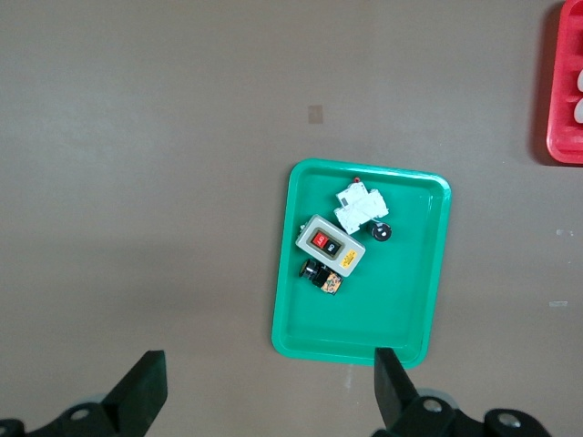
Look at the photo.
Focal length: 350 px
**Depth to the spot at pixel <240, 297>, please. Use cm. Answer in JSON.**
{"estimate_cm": 60.4}

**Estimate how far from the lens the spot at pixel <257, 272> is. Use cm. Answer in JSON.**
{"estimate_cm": 60.0}

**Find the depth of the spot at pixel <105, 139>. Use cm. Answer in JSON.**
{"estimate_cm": 57.2}

